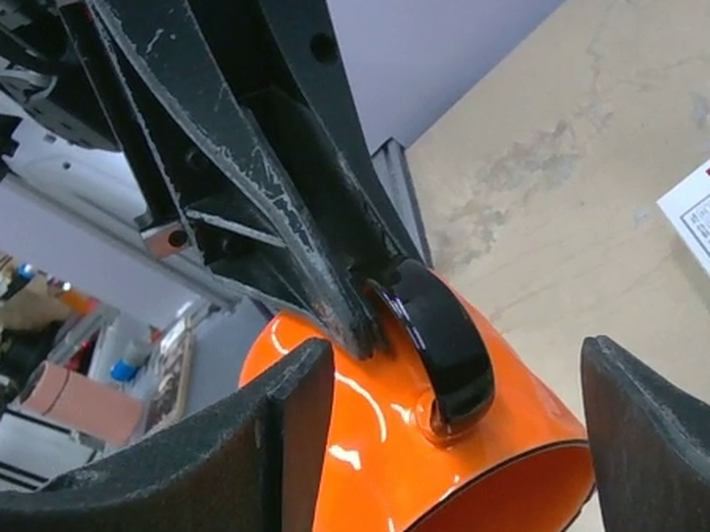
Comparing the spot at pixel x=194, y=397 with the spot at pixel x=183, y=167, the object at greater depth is the spot at pixel x=194, y=397.
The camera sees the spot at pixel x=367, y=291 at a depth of seventeen centimetres.
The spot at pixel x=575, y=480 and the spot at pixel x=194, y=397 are seventy-two centimetres apart.
